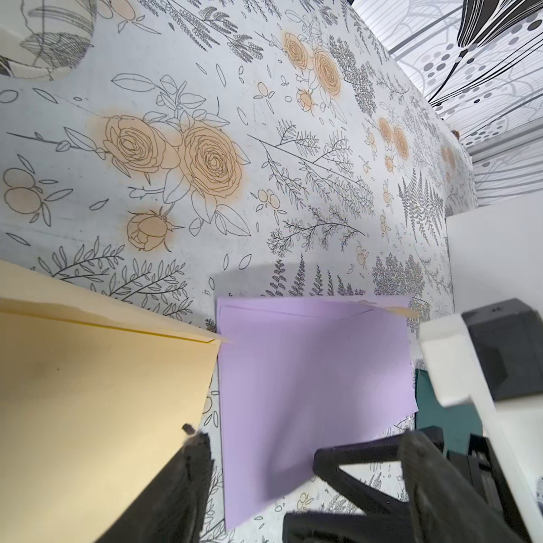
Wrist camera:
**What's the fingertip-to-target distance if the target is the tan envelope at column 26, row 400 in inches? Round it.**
around 4 in

